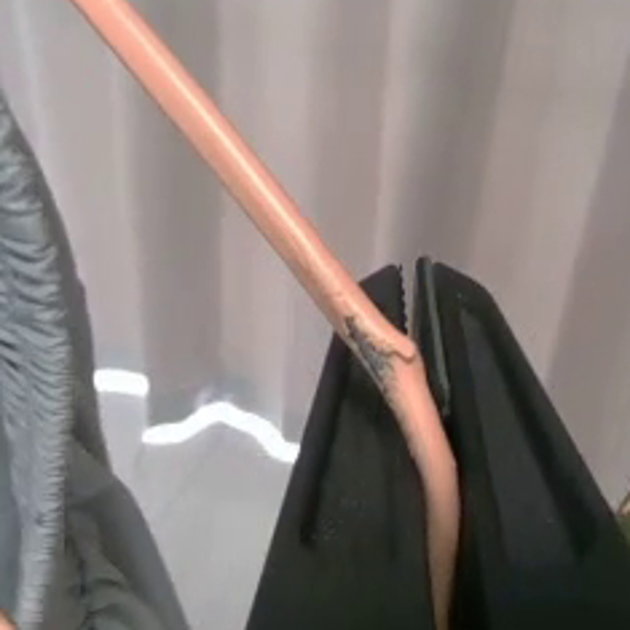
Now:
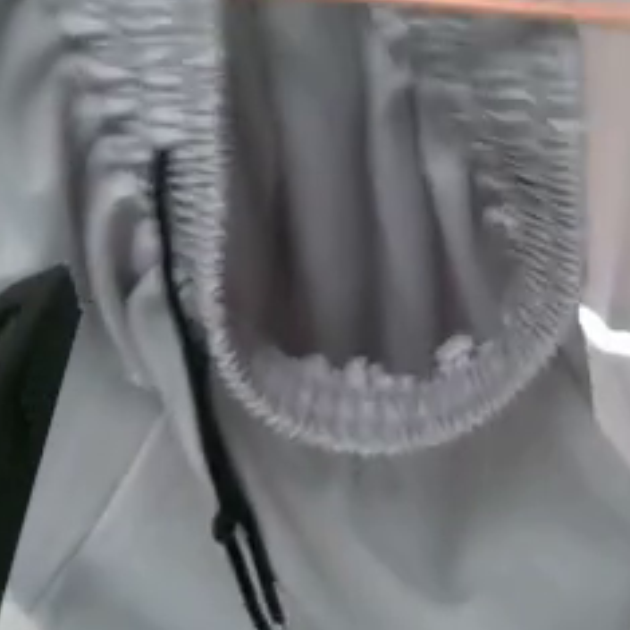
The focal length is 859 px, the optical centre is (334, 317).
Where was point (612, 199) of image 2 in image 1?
[276, 315]
